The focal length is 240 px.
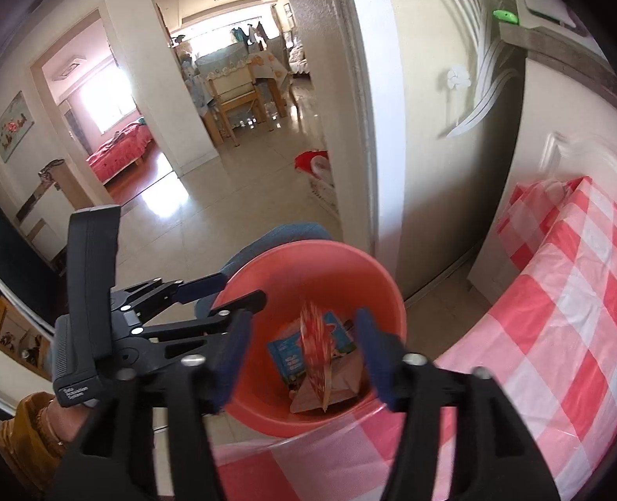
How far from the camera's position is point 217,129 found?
191.3cm

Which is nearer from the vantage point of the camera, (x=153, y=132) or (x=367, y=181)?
(x=367, y=181)

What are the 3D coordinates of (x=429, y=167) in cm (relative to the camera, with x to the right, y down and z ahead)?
(21.6, -14.9, 37.2)

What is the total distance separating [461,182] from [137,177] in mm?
3216

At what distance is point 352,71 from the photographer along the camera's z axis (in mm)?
198

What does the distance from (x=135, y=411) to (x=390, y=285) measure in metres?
0.24

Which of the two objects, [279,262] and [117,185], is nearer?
[279,262]

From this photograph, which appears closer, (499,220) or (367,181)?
(367,181)

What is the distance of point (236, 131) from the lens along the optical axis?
216.7 centimetres

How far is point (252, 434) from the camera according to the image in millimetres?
560

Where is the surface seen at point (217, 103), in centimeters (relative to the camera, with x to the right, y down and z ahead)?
(-76.2, -124.8, 164.7)

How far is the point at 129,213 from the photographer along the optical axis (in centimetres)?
175.5

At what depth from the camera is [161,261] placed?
3.908ft

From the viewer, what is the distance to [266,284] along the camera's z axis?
0.32 m

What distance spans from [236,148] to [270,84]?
74.8cm

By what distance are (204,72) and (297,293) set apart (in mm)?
1921

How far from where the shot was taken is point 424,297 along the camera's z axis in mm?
709

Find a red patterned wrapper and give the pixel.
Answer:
(316,350)
